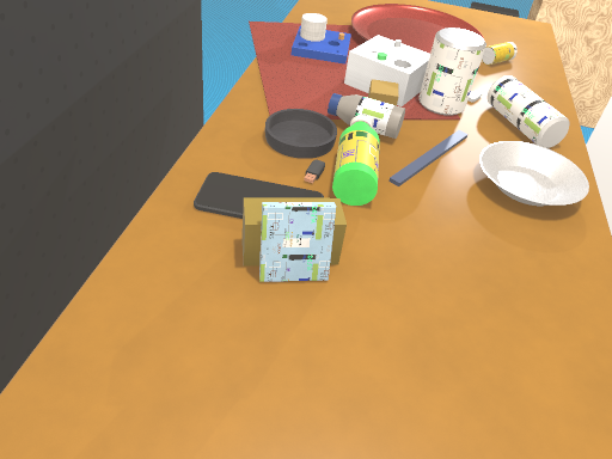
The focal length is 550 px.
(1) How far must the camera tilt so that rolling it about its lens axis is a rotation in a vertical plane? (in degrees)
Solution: 41°
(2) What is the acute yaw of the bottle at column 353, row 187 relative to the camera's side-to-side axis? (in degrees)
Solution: 83°
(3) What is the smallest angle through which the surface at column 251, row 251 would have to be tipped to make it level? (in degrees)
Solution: 90°
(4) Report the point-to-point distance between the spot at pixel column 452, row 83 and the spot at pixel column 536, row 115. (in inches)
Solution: 5.0 inches
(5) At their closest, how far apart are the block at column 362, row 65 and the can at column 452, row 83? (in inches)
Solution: 0.3 inches
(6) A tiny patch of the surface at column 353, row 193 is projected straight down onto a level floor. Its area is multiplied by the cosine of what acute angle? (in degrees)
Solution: 90°
